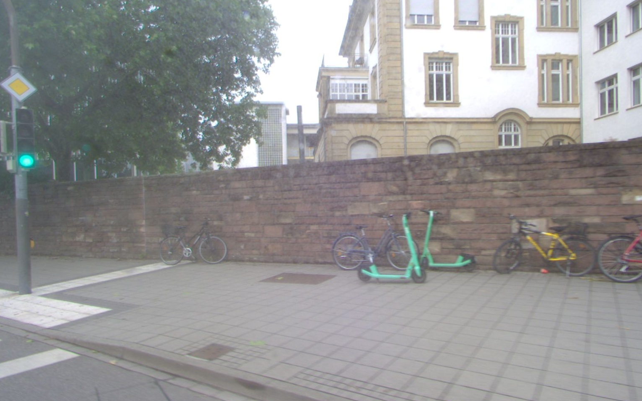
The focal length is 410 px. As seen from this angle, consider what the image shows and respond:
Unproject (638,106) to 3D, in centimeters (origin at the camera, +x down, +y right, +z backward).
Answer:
(-457, 1597, -2026)

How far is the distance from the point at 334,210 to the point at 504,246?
3.64m

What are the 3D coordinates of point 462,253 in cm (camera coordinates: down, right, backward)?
(100, 279, -804)

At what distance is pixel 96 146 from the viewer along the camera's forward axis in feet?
57.2

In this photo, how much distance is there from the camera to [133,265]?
10.6 m

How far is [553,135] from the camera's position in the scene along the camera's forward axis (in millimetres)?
24033

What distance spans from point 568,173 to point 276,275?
226 inches

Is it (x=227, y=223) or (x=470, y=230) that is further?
(x=227, y=223)

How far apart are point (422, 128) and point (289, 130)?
31468mm

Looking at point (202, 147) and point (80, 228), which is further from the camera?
point (202, 147)

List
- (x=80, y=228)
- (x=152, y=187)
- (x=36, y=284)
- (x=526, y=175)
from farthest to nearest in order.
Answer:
(x=80, y=228), (x=152, y=187), (x=36, y=284), (x=526, y=175)

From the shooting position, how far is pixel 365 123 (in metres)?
23.4

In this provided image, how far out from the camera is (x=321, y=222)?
9.38 meters

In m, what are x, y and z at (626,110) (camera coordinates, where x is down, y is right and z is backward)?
(-4.45, 15.71, -20.74)

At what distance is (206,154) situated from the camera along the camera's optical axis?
19.9m

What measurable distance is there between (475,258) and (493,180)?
150 centimetres

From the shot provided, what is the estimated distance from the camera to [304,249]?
9.56 metres

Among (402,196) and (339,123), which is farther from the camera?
(339,123)

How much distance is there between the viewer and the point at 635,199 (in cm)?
686

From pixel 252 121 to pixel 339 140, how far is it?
17.0 feet

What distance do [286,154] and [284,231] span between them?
3874 cm

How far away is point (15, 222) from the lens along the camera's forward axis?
14.7m

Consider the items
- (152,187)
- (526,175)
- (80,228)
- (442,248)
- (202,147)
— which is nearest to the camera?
(526,175)
